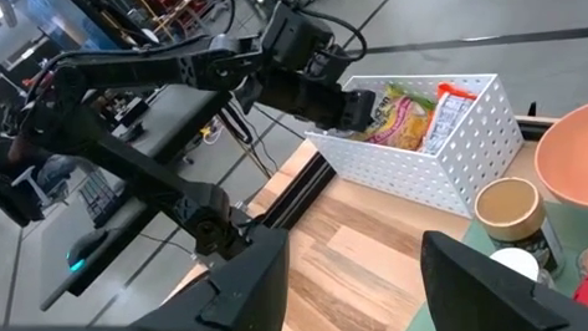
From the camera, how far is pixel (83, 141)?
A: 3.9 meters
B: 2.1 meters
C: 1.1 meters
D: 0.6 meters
D
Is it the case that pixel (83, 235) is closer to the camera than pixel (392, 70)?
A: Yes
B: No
A
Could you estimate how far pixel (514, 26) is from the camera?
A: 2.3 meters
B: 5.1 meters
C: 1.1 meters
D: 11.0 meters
A
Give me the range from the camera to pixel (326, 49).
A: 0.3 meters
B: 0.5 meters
B
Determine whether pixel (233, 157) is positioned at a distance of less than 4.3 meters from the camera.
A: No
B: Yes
B
